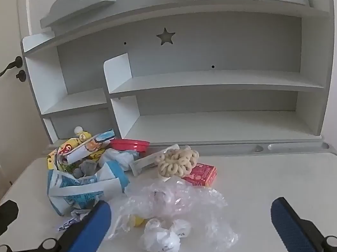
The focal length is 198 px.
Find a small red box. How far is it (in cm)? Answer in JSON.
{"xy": [202, 175], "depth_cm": 30.8}
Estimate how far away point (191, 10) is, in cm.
34.7
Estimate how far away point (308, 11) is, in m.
0.287
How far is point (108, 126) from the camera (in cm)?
47.0
